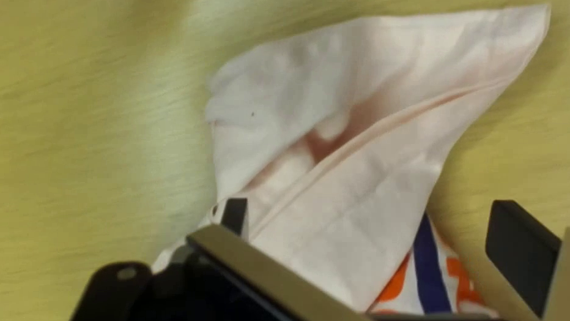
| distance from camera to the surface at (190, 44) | 25.9cm |
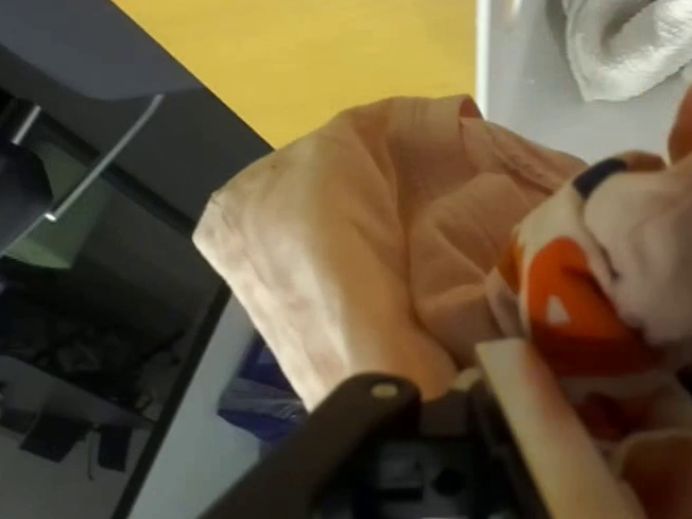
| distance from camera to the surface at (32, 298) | 508.9cm |
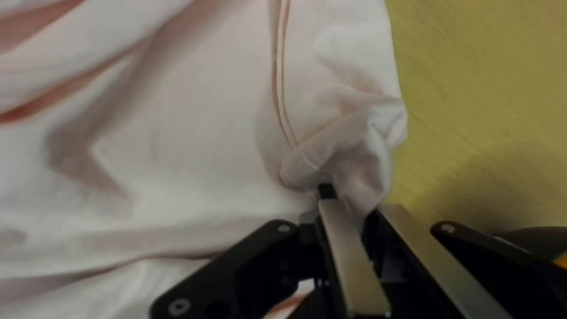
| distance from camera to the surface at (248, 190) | 16.7cm |
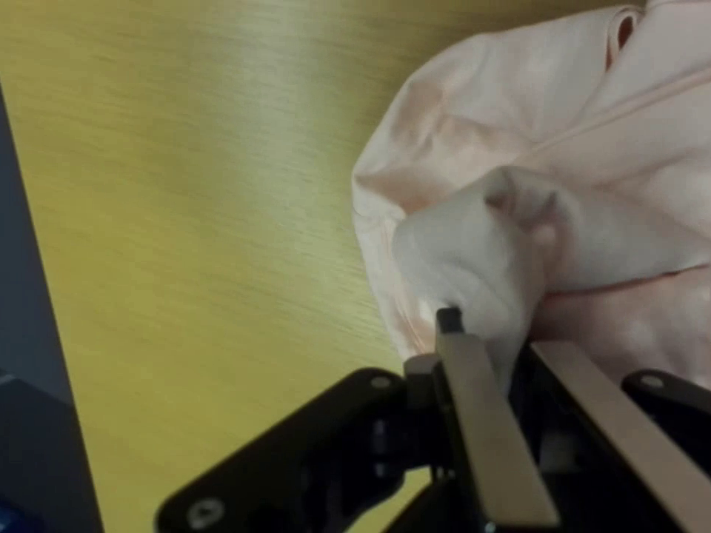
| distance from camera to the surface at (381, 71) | 24.3cm |
